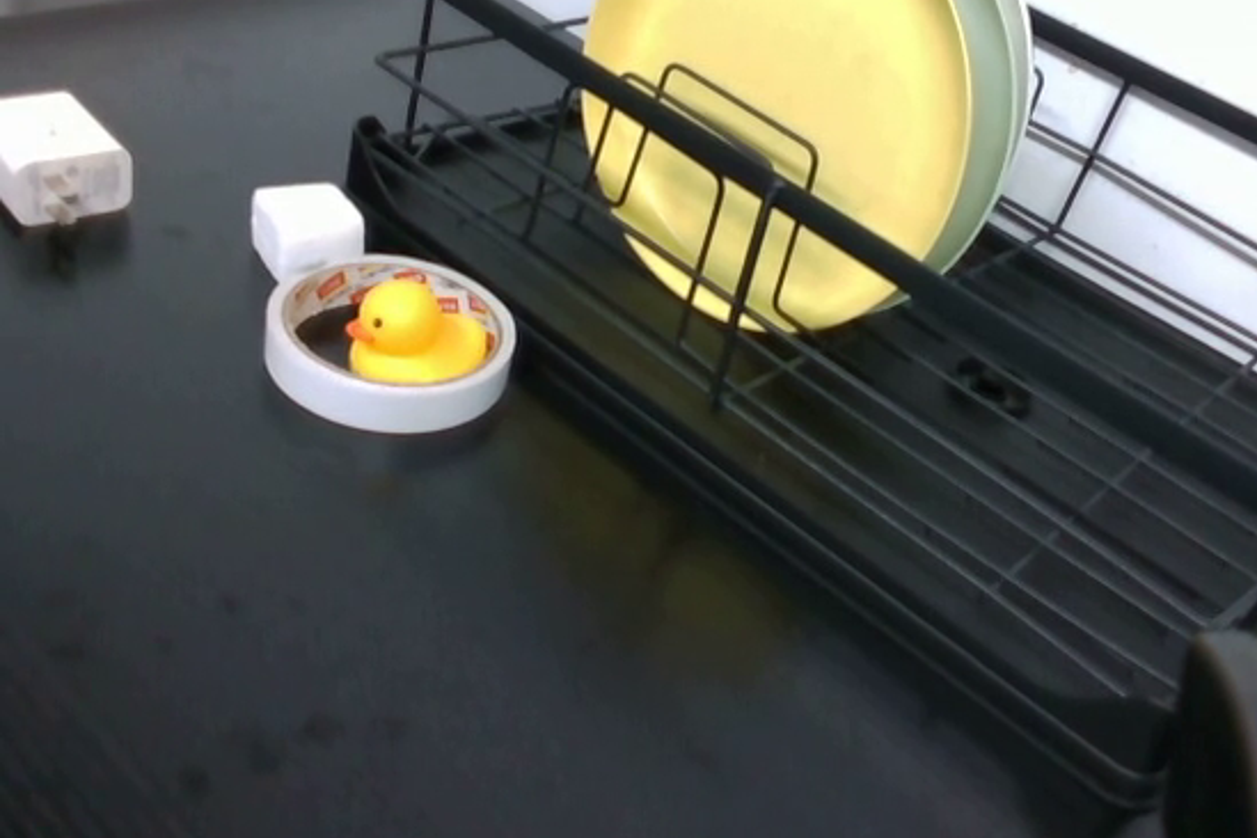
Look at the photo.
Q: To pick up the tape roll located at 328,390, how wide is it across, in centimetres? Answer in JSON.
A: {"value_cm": 8.8}
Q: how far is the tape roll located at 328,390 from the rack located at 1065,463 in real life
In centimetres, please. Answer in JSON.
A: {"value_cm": 29.8}
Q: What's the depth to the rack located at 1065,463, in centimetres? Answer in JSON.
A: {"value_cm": 58.1}
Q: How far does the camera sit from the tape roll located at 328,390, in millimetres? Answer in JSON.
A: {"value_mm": 496}
